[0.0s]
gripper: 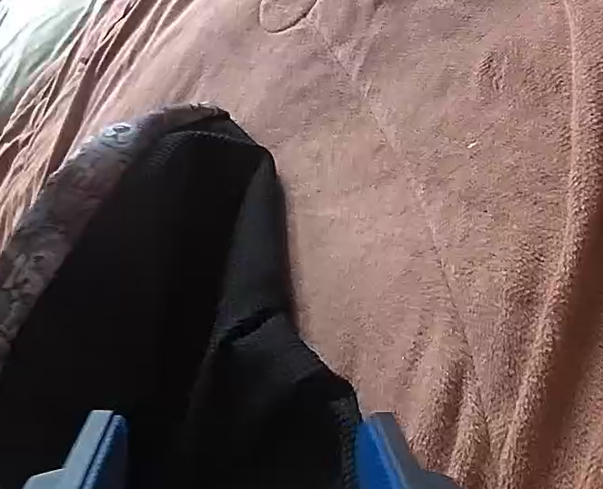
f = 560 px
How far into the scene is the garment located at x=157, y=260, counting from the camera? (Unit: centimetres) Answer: 22.9 centimeters, roughly.
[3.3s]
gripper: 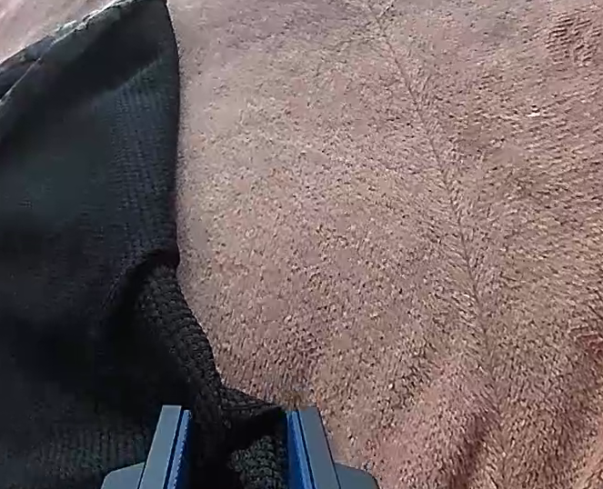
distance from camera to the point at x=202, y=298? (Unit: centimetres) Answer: The depth is 15.7 centimeters.
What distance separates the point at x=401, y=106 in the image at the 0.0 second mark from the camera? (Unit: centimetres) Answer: 24.0 centimeters.
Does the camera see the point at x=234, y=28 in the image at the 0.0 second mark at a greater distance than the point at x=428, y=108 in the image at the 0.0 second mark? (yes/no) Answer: Yes
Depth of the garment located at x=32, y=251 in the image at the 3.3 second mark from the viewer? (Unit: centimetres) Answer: I'd estimate 18.0 centimeters.
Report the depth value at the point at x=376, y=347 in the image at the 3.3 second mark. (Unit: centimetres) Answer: Roughly 13.1 centimeters.
